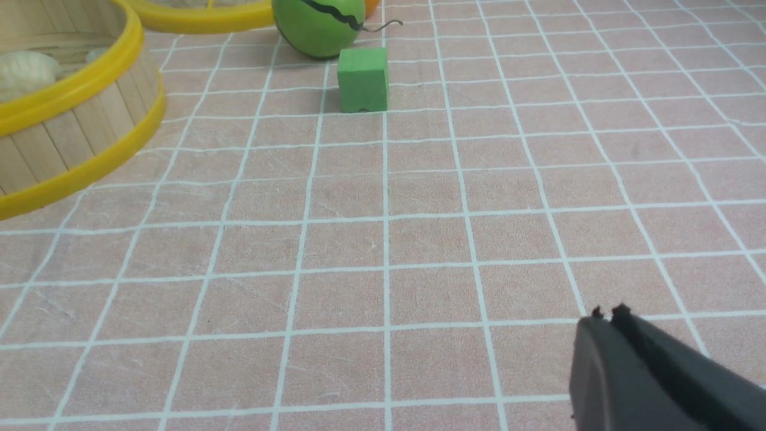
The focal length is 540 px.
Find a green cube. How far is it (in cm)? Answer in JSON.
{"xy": [362, 79], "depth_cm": 39.0}
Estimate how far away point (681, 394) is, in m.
0.083
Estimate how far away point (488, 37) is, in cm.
48.8
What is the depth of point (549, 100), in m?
0.410
